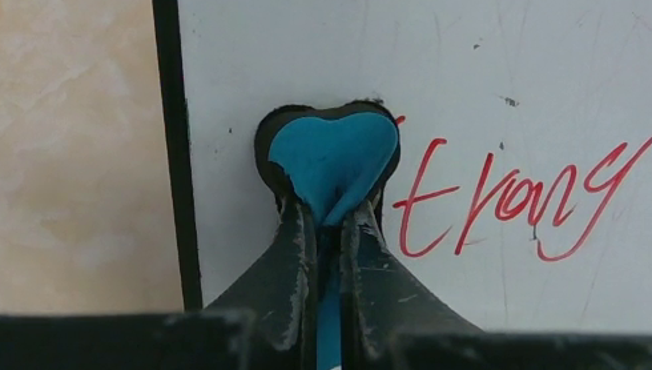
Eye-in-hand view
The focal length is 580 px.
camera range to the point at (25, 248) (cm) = 25.2
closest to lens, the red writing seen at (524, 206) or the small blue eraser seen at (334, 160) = small blue eraser
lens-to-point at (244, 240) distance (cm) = 17.2
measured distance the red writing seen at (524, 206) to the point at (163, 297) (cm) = 15.6
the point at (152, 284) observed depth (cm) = 25.2
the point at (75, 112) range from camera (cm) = 27.7
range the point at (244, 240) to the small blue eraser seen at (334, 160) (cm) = 5.2
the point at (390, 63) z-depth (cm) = 14.6
